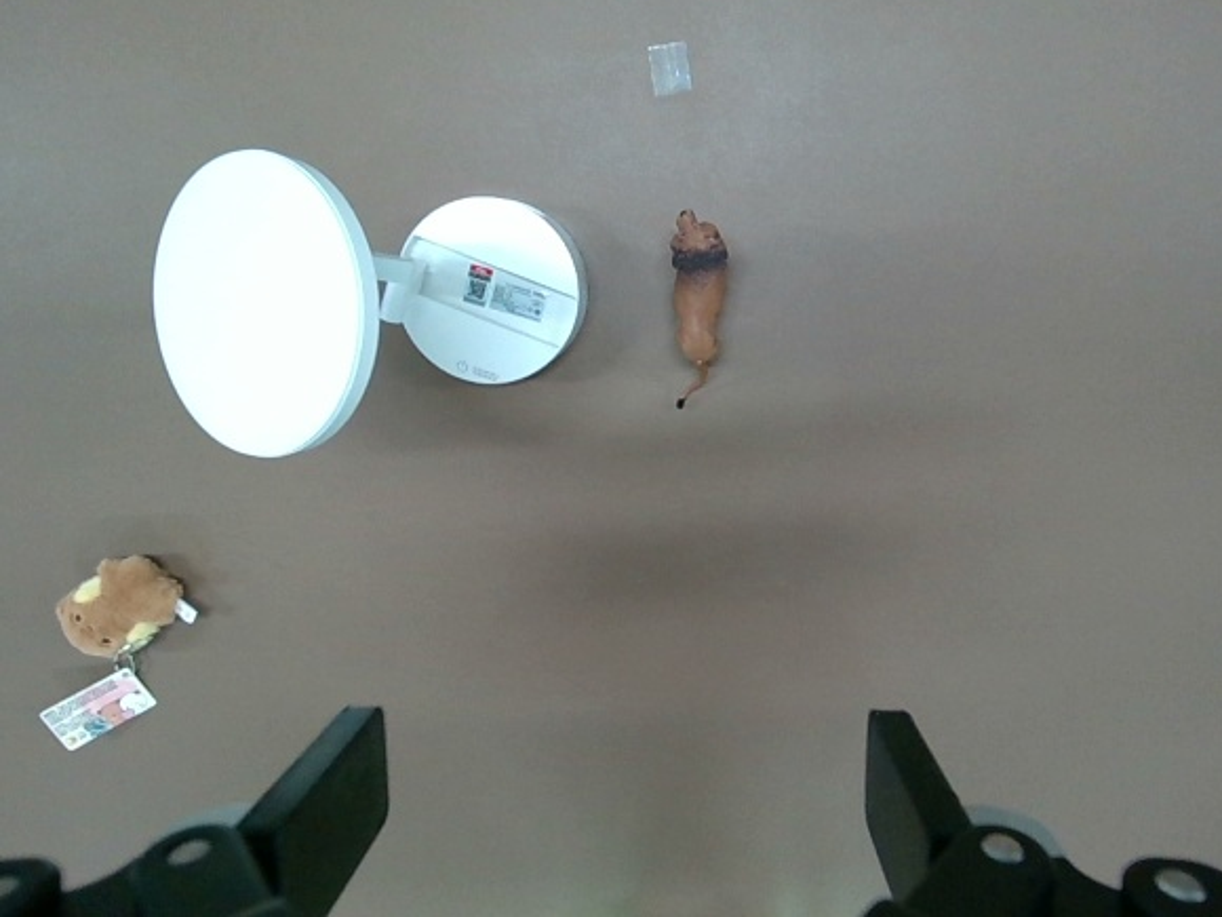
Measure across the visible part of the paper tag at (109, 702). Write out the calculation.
Actual size ≈ 8.1 cm
Edges: (52, 734), (142, 684)
Size in the image = √((142 − 52)² + (734 − 684)²) = 103 px
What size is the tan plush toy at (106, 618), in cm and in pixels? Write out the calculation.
Actual size ≈ 7.8 cm
Edges: (76, 648), (160, 568)
Size in the image = √((160 − 76)² + (648 − 568)²) = 116 px
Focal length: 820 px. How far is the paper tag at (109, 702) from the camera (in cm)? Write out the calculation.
Depth = focal length × actual size ÷ size in the image = 820 × 8.1 ÷ 103 = 64.5 cm
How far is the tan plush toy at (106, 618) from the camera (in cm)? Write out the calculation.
Depth = focal length × actual size ÷ size in the image = 820 × 7.8 ÷ 116 = 55.1 cm
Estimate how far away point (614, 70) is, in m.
0.510
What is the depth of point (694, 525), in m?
0.572
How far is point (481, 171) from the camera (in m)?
0.527
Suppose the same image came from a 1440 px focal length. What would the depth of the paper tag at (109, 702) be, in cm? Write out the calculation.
Depth = focal length × actual size ÷ size in the image = 1440 × 8.1 ÷ 103 = 113.2 cm
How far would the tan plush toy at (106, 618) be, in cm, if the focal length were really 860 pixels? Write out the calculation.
Depth = focal length × actual size ÷ size in the image = 860 × 7.8 ÷ 116 = 57.8 cm
